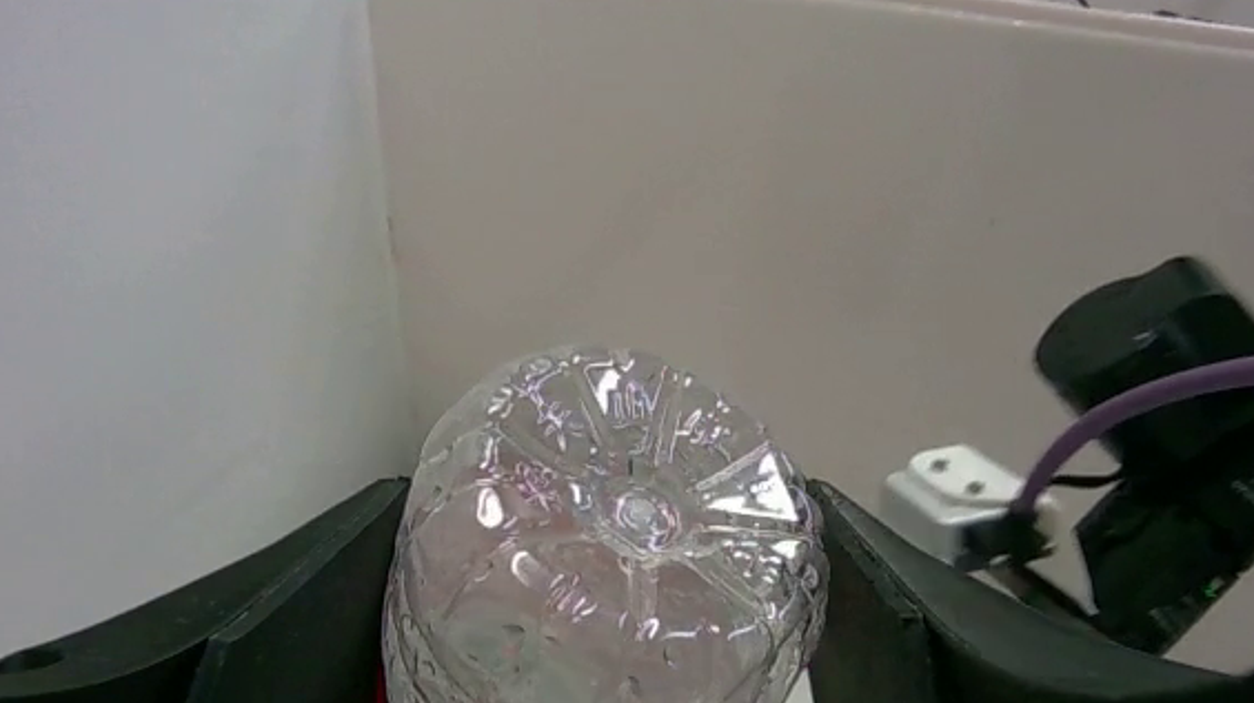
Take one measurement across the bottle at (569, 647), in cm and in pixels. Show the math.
Actual size ≈ 5.5 cm
Edge pixels: (385, 623), (796, 677)
Size in pixels = √((796 − 385)² + (677 − 623)²) = 415 px
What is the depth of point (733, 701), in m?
0.107
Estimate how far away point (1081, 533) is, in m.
0.353
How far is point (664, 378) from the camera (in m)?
0.133
